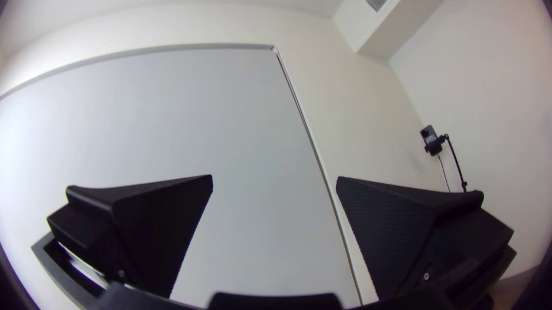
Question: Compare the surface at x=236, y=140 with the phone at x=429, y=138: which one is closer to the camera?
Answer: surface at x=236, y=140

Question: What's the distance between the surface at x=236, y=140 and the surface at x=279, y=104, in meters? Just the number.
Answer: 0.212

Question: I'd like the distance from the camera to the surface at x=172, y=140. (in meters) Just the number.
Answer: 0.498

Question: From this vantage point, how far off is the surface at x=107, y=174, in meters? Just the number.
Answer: 0.383

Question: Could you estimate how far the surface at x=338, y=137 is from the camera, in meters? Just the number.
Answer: 0.719

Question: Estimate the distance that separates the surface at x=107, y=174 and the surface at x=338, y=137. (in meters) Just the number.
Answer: 0.777

